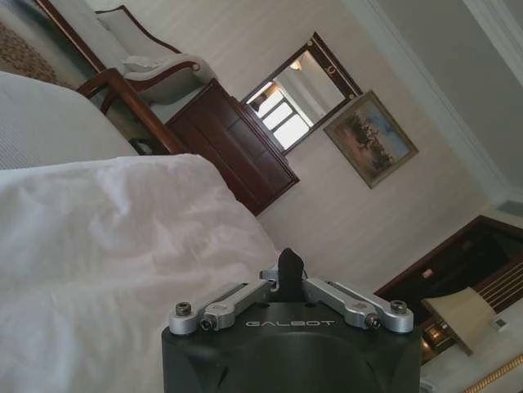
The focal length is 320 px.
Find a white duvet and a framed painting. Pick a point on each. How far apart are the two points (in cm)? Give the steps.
White duvet: at (113, 241), depth ≈ 47.2 cm
Framed painting: at (365, 133), depth ≈ 328.3 cm
Offset in the image plane ≈ 147.0 cm
Depth offset = 328.3 - 47.2 = 281.1 cm
Straight-line distance = sqrt(offset in the image plane^2 + depth offset^2) = sqrt(147.0^2 + 281.1^2) = 317.2 cm
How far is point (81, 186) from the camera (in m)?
0.477
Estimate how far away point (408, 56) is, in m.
3.141
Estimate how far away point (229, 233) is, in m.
0.961
